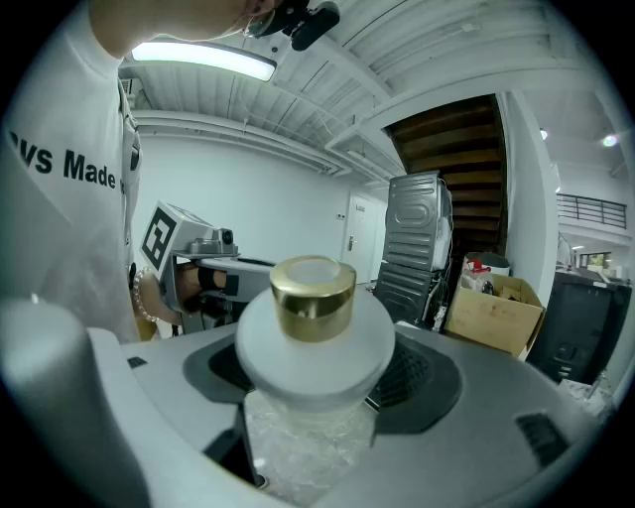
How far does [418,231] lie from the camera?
3.716ft

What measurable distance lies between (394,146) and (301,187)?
4.804ft

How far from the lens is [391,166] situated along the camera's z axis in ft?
7.664

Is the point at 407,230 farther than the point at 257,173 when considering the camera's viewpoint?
No

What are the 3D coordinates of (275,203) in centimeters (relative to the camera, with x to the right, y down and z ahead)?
(-62.5, -69.3, 211.0)

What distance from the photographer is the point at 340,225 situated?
2.872 metres

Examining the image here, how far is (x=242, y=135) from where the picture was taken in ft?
4.723

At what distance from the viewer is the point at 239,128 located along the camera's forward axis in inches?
52.23

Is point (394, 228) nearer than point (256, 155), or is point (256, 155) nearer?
point (394, 228)

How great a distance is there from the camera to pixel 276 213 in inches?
84.29

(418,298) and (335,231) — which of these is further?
(335,231)

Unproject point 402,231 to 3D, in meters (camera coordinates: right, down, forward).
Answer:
(0.760, -0.176, 1.252)

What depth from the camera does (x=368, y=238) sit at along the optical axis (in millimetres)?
3393

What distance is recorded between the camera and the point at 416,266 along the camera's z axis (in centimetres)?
114.2

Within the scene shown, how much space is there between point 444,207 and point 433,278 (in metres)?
0.632

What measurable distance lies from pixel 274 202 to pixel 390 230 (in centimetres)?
160.7

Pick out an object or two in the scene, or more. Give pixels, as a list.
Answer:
- gold-capped bottle (315,299)

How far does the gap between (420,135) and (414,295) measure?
1.783 m
